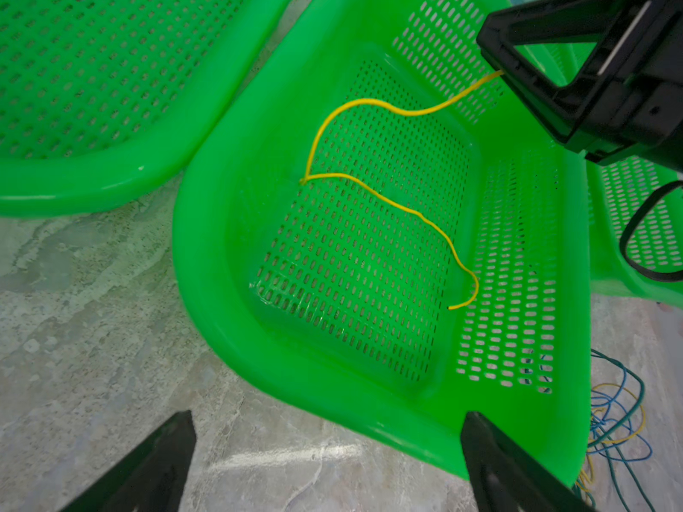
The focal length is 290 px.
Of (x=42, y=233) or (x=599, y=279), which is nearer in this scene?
(x=42, y=233)

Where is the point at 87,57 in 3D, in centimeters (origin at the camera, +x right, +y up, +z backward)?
(-16.3, 11.9, -17.9)

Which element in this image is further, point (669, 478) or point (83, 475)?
point (669, 478)

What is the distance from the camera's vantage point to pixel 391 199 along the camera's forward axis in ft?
0.92

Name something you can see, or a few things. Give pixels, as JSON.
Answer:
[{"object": "yellow cable", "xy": [392, 202]}]

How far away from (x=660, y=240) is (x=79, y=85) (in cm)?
67.3

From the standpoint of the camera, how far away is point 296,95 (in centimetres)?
15.2

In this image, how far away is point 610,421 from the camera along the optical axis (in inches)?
14.96

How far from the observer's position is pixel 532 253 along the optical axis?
267 millimetres

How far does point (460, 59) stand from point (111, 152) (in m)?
0.34

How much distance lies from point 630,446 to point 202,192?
1.894 feet

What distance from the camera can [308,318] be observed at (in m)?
0.21

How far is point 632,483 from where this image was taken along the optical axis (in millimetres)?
372

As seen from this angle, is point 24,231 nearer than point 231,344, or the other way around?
point 231,344

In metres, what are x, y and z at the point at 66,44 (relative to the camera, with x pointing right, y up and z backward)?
(-0.173, 0.125, -0.175)

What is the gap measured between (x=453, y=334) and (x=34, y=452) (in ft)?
0.97

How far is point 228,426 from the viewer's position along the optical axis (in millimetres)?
173

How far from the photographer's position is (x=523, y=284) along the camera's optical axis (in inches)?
10.20
